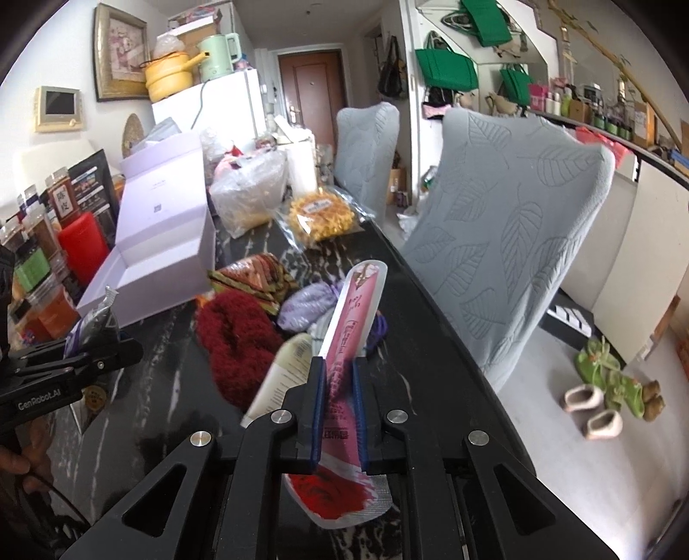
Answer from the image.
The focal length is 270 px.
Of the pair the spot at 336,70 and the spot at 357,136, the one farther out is the spot at 336,70.
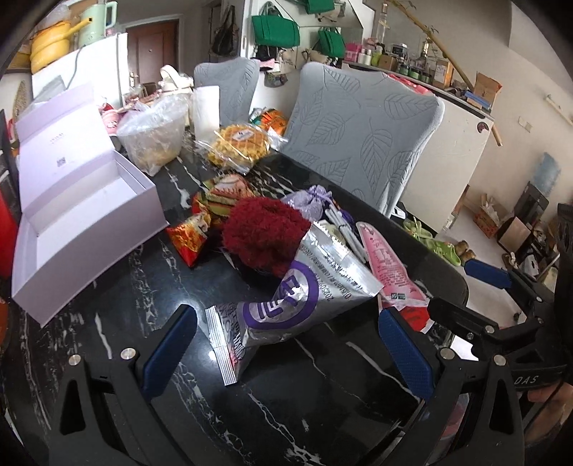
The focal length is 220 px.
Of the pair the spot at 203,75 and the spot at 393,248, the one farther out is the spot at 203,75.
